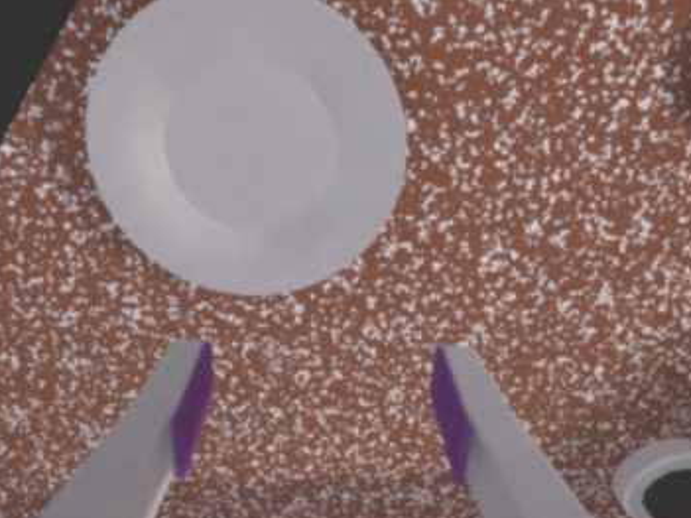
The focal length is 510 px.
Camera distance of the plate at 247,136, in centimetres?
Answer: I'd estimate 31.4 cm.
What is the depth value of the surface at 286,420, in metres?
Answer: About 0.421 m.
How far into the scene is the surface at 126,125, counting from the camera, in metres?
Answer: The camera is 0.297 m from the surface at 126,125.
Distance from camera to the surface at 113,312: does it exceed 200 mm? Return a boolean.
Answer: True
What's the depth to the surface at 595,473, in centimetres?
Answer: The depth is 47.2 cm.
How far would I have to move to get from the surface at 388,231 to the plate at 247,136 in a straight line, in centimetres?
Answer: I'd say 11.5 cm.
